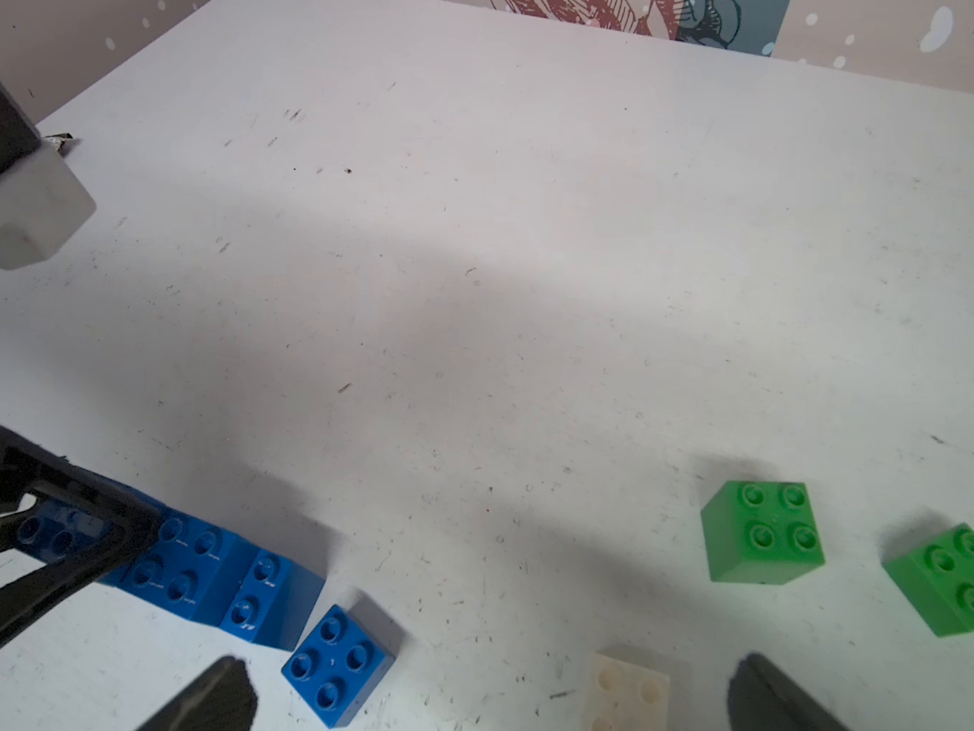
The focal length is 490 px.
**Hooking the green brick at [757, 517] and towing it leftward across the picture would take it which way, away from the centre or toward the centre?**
Toward the centre.

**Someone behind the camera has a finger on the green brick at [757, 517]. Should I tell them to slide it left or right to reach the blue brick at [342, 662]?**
Left.

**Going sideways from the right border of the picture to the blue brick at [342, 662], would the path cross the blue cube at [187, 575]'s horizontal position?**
No.

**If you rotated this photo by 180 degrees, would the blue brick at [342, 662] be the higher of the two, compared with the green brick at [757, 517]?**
Yes.

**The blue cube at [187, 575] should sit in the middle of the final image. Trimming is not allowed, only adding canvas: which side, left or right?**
Left.

